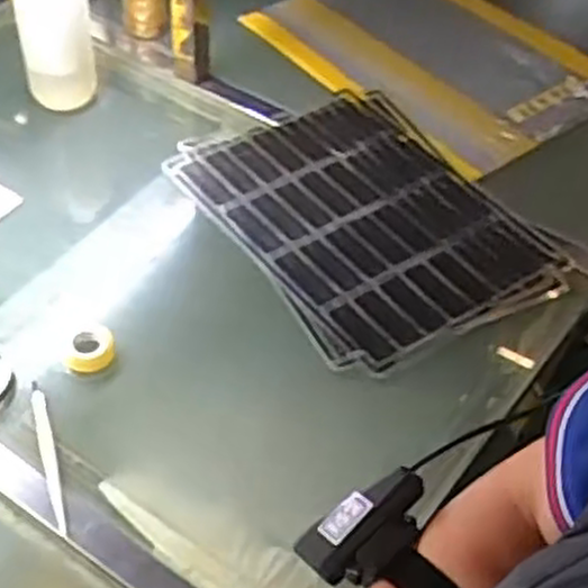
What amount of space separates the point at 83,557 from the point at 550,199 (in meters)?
0.67

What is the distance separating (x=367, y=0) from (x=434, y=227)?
40.9 cm

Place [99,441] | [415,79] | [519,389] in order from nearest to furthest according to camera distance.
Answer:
[99,441] → [519,389] → [415,79]

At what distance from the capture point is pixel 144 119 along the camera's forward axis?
977 mm

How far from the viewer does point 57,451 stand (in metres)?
0.65

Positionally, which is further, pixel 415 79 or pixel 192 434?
pixel 415 79

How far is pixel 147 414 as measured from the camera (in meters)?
0.68

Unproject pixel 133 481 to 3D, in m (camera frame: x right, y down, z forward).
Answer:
(-0.125, 0.145, 0.636)

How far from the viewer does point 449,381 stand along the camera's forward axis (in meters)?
0.74

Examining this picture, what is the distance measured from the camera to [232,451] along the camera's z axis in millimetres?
667

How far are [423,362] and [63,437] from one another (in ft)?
1.03

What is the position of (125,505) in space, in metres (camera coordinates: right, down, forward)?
(-0.128, 0.160, 0.619)

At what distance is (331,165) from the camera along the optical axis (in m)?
0.93

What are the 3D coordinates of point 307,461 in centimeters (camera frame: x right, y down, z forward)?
(1.1, 13.5, 66.9)

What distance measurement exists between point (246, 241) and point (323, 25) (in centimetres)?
36.1

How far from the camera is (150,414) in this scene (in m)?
0.68

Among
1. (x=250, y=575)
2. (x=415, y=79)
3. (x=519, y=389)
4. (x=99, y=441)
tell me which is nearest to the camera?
(x=250, y=575)

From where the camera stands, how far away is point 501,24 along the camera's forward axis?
1.18 metres

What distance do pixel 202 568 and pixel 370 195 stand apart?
456 millimetres

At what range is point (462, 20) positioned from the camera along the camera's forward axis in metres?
1.17

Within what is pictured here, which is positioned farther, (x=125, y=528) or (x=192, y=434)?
(x=192, y=434)

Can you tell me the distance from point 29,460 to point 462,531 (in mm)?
377
